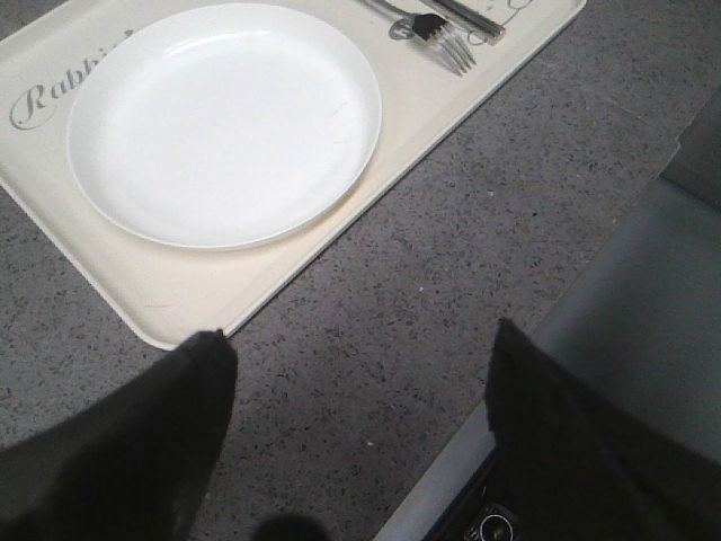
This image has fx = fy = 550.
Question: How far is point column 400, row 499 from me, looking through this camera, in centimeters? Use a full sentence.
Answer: In this image, the depth of point column 400, row 499 is roughly 25.0 cm.

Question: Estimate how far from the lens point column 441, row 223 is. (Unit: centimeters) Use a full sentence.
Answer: From the lens, point column 441, row 223 is about 31.7 cm away.

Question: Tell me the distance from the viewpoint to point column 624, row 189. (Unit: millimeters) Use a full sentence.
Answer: Seen from the camera, point column 624, row 189 lies at a depth of 326 mm.

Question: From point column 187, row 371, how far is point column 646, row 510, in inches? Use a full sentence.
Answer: The actual distance between point column 187, row 371 and point column 646, row 510 is close to 2.7 in.

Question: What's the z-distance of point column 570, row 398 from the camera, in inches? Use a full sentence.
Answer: In this image, the depth of point column 570, row 398 is roughly 3.4 in.

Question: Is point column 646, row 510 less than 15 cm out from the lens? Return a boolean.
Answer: True

